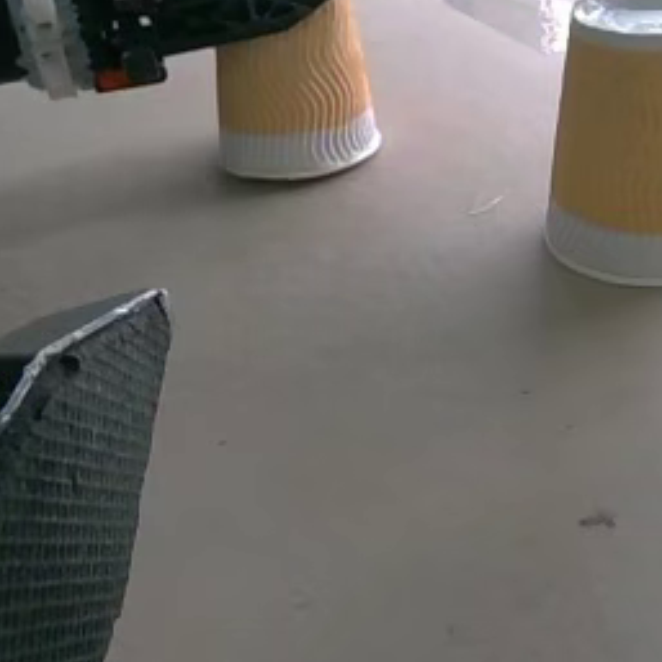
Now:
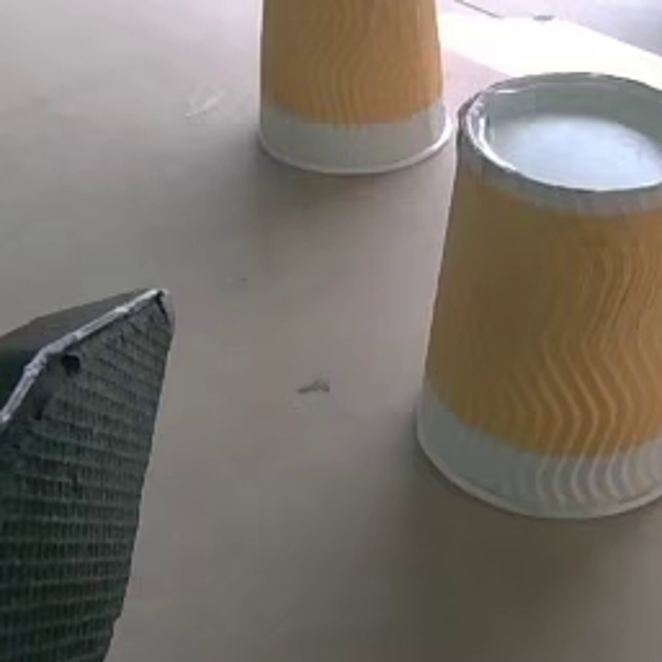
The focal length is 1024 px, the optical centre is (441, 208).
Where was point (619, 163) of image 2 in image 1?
out of view
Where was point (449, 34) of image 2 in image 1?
out of view
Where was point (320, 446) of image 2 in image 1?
[609, 590]
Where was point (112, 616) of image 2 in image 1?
on the gripper
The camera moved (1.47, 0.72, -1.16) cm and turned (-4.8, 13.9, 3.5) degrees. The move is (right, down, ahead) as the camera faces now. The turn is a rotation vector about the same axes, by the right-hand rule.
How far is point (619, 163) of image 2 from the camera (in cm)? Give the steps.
Same point in image 1: out of view, so can't triangulate
Estimated depth ~ 21.6 cm
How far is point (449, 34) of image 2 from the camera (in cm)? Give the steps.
Same point in image 1: out of view, so can't triangulate
Estimated depth ~ 45.1 cm
